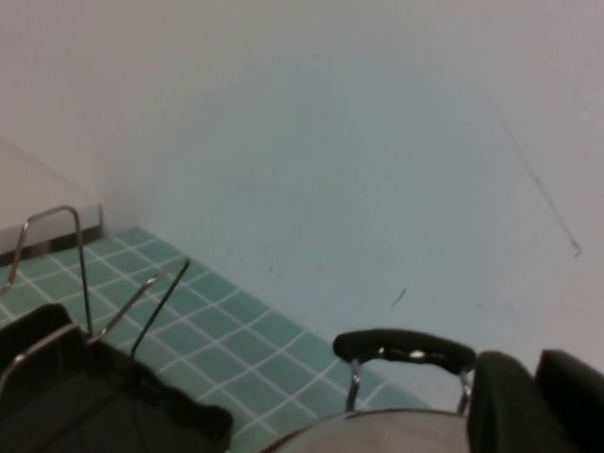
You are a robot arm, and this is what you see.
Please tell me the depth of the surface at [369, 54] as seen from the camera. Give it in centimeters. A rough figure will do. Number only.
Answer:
43
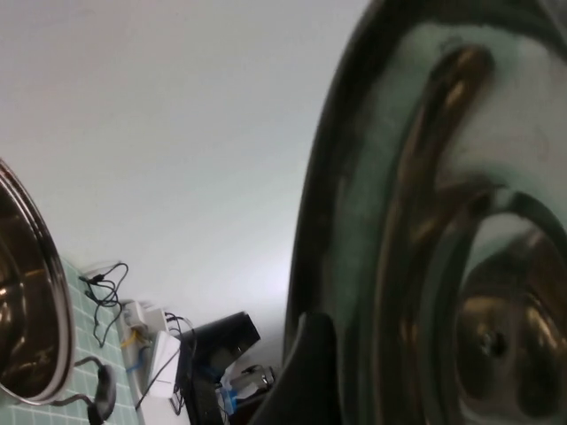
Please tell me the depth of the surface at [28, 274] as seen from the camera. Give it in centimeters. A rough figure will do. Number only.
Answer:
54
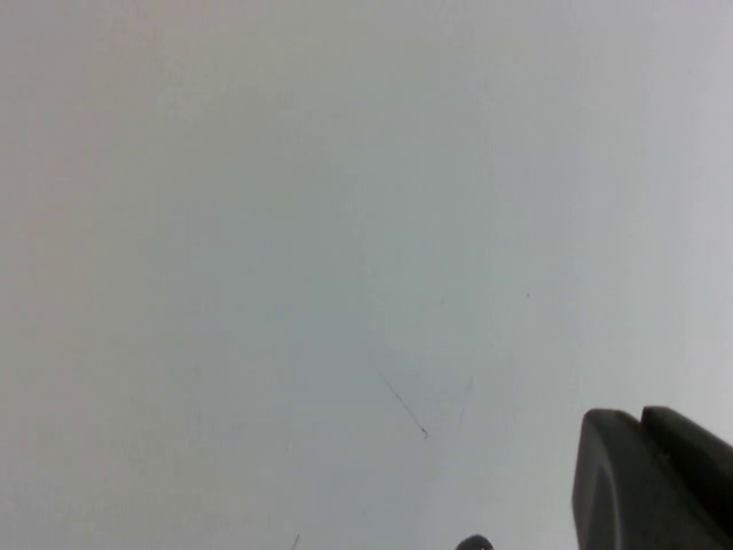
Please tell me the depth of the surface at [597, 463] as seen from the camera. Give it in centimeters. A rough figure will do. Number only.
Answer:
10
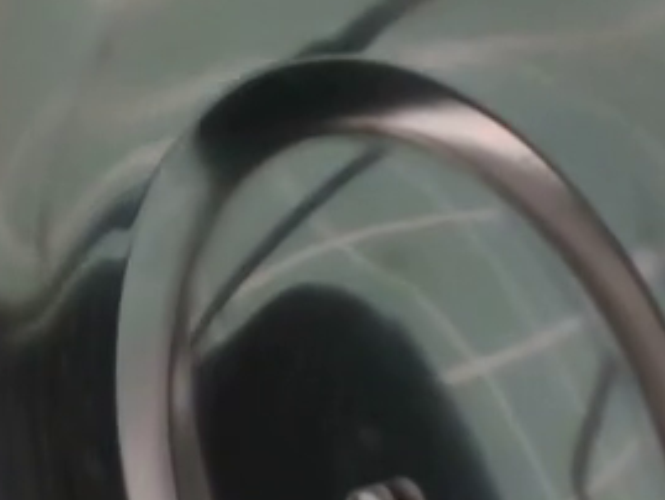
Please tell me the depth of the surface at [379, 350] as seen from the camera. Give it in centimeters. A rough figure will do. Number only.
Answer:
18
